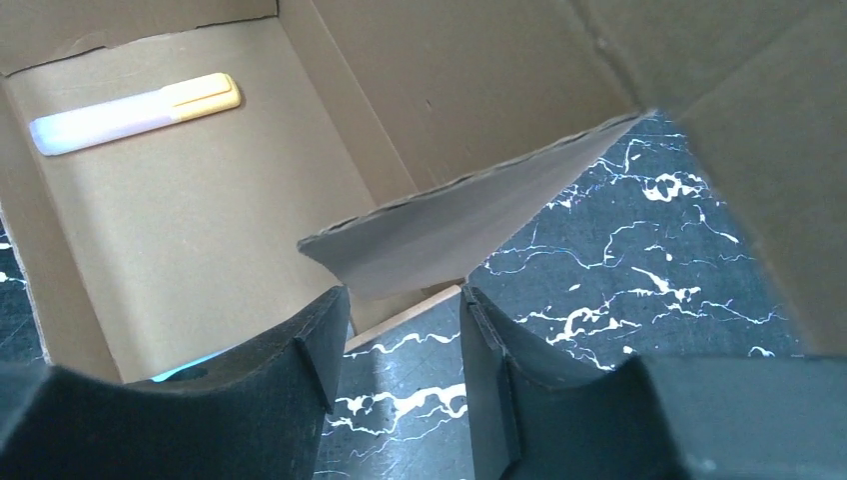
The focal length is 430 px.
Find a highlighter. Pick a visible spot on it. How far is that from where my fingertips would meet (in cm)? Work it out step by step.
Where the fingertips would meet: pixel (401, 295), depth: about 14.9 cm
Highlighter: pixel (78, 129), depth: about 26.0 cm
Ahead = object depth - fingertip depth = 26.0 - 14.9 = 11.1 cm
Right of the fingertips: about -20.2 cm
Down from the fingertips: about -8.7 cm
Straight-line distance = sqrt(ahead^2 + right^2 + down^2) = sqrt(11.1^2 + (-20.2)^2 + (-8.7)^2) = 24.6 cm
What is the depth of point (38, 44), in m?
0.270
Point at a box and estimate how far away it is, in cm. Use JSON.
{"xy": [145, 217], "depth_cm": 26.5}
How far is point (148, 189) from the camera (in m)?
0.270
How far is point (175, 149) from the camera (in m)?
0.282
